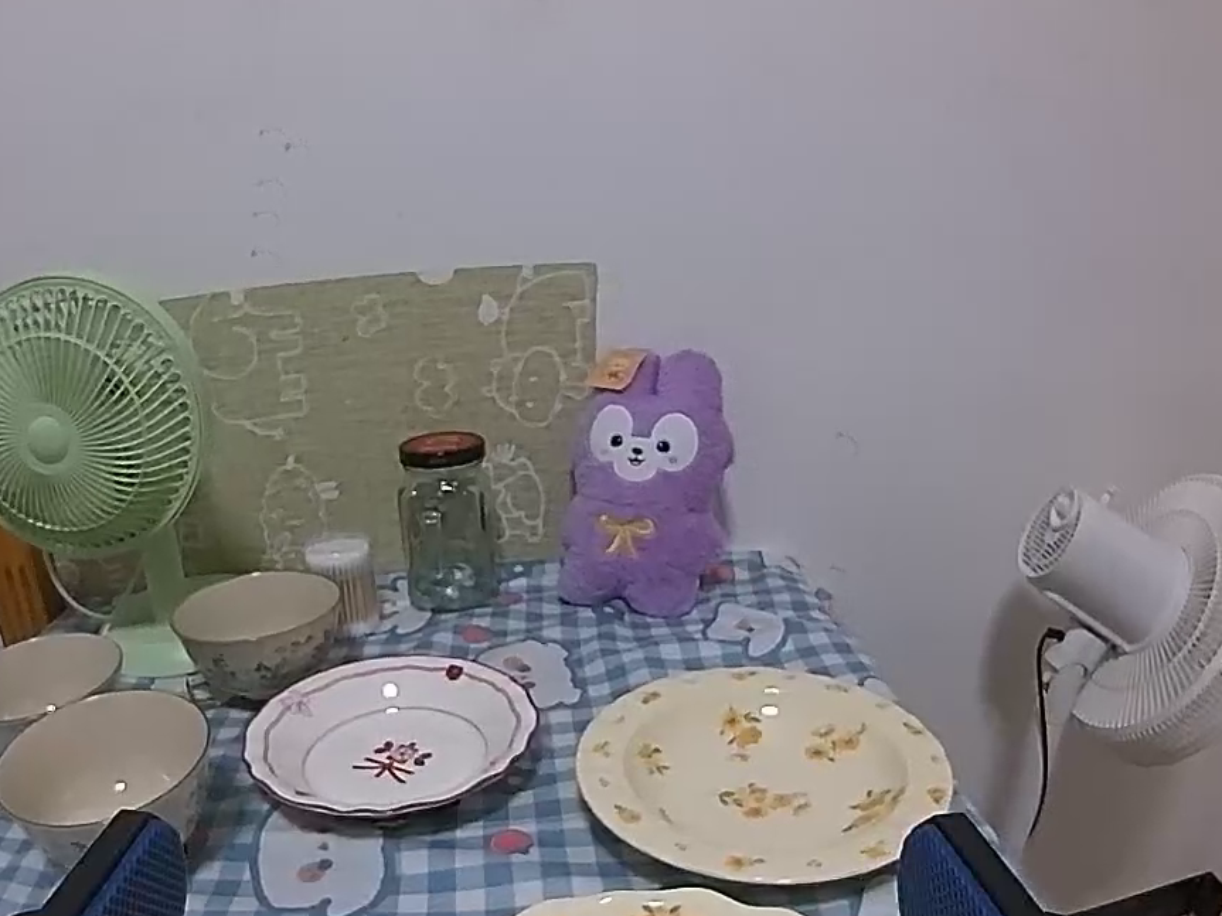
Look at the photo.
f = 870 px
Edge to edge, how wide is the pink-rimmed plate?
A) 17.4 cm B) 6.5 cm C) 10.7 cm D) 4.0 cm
A
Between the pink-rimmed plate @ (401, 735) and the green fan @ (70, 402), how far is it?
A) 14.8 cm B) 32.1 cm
B
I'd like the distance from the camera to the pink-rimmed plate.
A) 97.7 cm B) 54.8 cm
B
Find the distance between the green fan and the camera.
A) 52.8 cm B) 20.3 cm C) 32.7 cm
A
